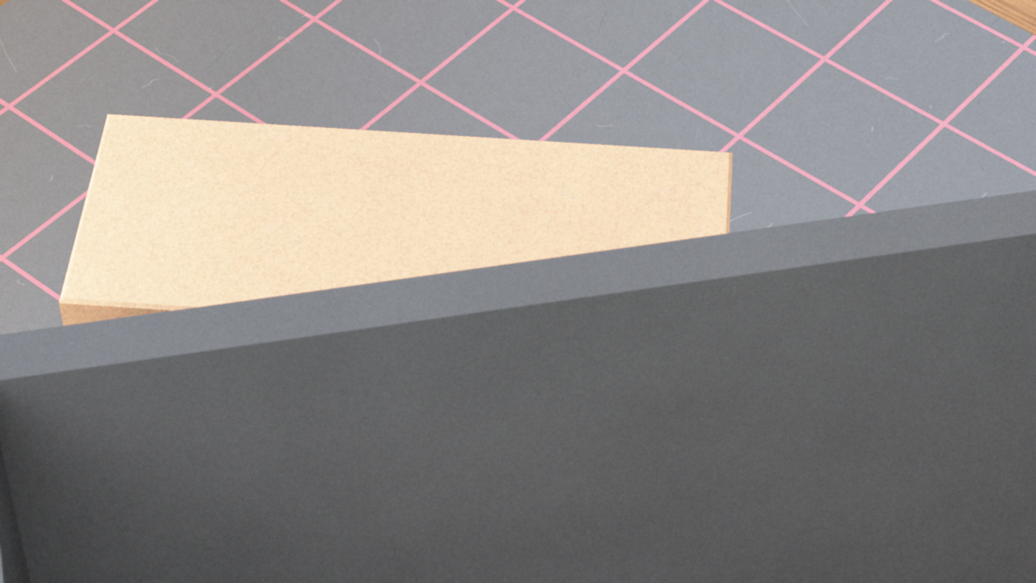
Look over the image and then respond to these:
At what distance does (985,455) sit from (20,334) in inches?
6.57

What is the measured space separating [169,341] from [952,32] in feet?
1.371

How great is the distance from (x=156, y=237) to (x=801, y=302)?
214 mm

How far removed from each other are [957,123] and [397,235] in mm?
216

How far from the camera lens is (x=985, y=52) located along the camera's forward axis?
77.0cm

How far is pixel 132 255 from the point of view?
0.593 meters

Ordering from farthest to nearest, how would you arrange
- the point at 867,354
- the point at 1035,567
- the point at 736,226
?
the point at 736,226
the point at 1035,567
the point at 867,354

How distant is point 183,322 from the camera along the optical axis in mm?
409

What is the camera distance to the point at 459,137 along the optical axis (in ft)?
2.029

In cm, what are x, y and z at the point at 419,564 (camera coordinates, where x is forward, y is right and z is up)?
(45.6, -1.7, -4.6)

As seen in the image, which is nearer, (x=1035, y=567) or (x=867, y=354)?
(x=867, y=354)

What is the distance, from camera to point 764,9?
30.77 inches

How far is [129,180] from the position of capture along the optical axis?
0.609 metres

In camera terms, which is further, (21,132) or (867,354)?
(21,132)

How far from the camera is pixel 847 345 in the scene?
0.434 metres

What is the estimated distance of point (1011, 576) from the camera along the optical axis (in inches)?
19.44

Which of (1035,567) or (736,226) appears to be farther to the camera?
(736,226)

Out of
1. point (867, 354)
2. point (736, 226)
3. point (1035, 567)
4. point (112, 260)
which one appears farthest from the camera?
point (736, 226)

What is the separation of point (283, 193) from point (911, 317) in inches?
8.30

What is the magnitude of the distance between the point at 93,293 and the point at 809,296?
0.213 m

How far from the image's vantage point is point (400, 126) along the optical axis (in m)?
0.749

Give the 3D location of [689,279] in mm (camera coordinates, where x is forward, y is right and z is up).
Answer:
(415, 26, 2)

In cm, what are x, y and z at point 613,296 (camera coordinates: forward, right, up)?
(41.4, 1.5, -0.1)
